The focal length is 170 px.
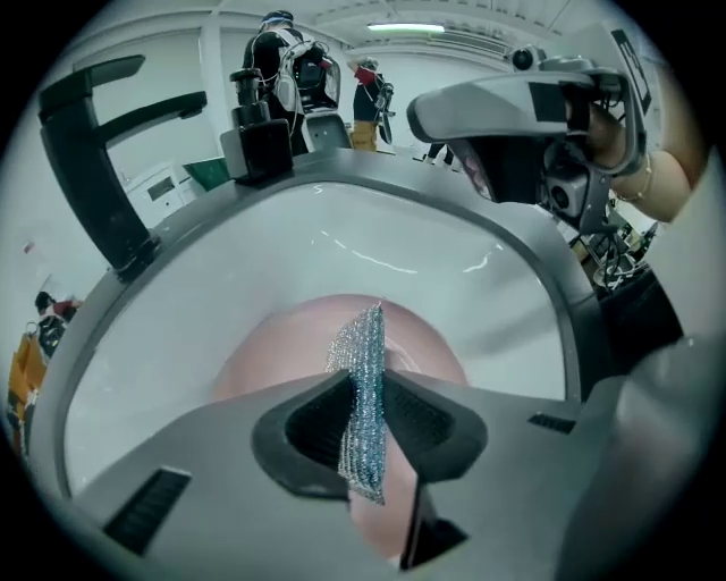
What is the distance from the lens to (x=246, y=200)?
14.0 cm

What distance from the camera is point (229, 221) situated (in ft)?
0.424

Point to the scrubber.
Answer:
[363,342]

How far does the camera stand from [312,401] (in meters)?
0.073

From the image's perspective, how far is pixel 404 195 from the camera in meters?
0.173

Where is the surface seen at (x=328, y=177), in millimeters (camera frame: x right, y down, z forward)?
(-43, -133, 182)

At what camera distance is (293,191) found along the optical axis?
17.0 cm

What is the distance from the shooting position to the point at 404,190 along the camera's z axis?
170 millimetres

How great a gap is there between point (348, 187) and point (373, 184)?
0.096ft

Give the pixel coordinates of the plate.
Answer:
(284, 346)

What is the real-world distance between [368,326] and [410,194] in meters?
0.147

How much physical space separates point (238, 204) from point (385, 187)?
0.154 meters

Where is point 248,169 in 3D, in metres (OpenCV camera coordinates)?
(-0.139, -0.144, 0.159)

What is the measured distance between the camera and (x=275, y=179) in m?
0.174

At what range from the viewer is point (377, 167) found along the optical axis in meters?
0.219
